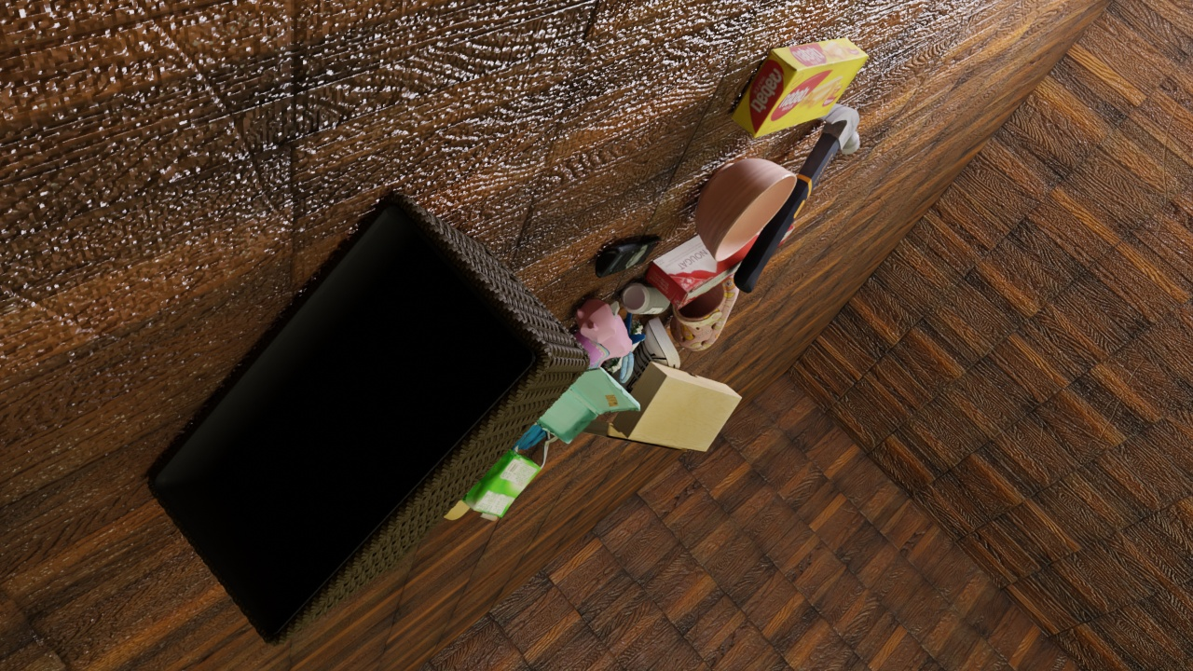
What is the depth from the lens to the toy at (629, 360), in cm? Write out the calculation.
Edges: (639, 321), (612, 375)
Physical size across the view ~ 9.5 cm
Size in the image = sqrt((639 - 612)**2 + (375 - 321)**2) = 60 px
Focal length ~ 860 px
Distance = focal length * physical size / size in the image = 860 * 9.5 / 60 = 136.2 cm
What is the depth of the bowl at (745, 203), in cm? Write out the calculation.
Edges: (791, 172), (715, 260)
Physical size across the view ~ 15.3 cm
Size in the image = sqrt((791 - 715)**2 + (260 - 172)**2) = 116 px
Distance = focal length * physical size / size in the image = 860 * 15.3 / 116 = 113.4 cm
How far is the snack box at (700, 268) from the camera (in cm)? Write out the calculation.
Edges: (663, 295), (757, 236)
Physical size across the view ~ 16.5 cm
Size in the image = sqrt((757 - 663)**2 + (295 - 236)**2) = 111 px
Distance = focal length * physical size / size in the image = 860 * 16.5 / 111 = 127.8 cm
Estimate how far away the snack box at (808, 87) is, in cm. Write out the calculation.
Edges: (829, 39), (759, 136)
Physical size across the view ~ 14.2 cm
Size in the image = sqrt((829 - 759)**2 + (136 - 39)**2) = 120 px
Distance = focal length * physical size / size in the image = 860 * 14.2 / 120 = 101.8 cm
